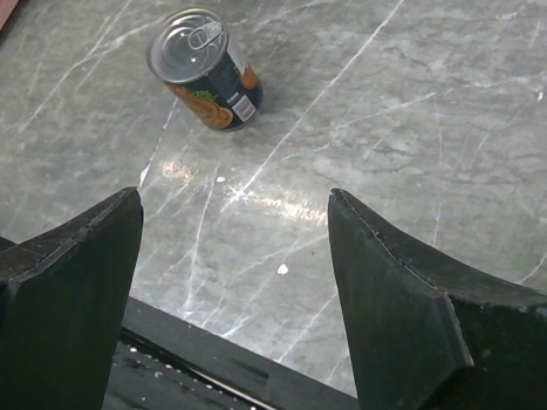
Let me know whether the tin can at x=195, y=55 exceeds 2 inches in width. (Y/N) Y
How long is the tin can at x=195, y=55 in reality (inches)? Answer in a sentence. In the real world, the longest dimension of the tin can at x=195, y=55 is about 4.7 inches.
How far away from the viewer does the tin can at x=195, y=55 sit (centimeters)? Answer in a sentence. The tin can at x=195, y=55 appears at a camera distance of 38.1 centimeters.
